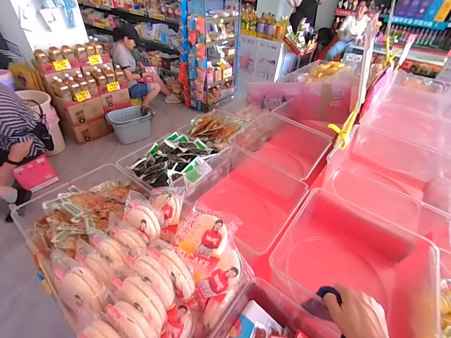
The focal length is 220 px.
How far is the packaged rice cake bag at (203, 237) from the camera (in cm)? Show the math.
Opposite edges: (187, 258), (231, 214)
Real span ~ 13.3 cm
Apparent span = sqrt((231 - 187)**2 + (258 - 214)**2) = 62 px
Depth = focal length * real span / apparent span = 220 * 13.3 / 62 = 47.2 cm
